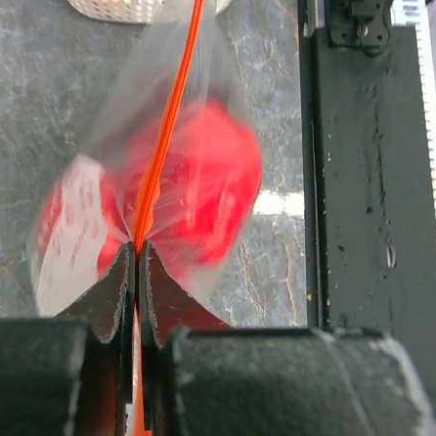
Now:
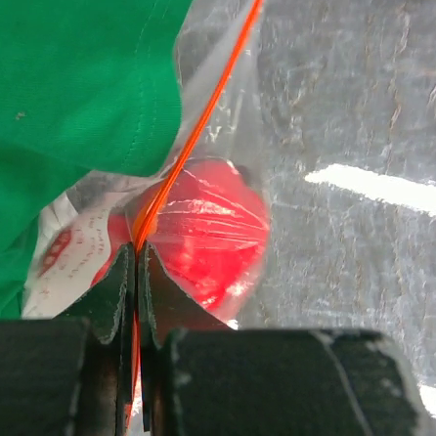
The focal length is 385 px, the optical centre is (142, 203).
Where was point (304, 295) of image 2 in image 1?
hidden
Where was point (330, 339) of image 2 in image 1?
on the gripper
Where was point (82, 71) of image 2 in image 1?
out of view
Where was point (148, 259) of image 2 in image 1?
on the gripper
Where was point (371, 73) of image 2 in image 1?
[123, 88]
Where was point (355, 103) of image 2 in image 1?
[115, 113]
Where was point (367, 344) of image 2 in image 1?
on the gripper
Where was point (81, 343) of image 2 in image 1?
on the gripper
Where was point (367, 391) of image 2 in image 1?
on the gripper
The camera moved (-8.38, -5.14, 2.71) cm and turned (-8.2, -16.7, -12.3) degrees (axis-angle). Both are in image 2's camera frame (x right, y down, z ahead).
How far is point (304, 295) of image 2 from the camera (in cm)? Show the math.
Match in image 1: hidden, so can't triangulate
Depth by eye ≈ 35.2 cm
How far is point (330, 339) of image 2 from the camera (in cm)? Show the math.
Match in image 1: it moves with the camera, so can't triangulate
Depth by eye ≈ 3.3 cm
